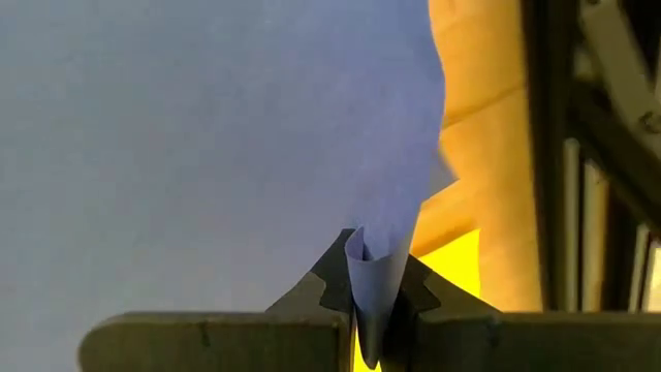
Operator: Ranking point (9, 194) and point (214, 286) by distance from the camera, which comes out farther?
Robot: Point (214, 286).
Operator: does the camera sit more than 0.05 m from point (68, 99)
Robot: Yes.
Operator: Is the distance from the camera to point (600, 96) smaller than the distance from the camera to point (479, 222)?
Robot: Yes.
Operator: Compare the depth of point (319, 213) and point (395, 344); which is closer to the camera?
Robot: Point (395, 344).
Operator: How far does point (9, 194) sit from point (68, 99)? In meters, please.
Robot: Roughly 0.042 m.
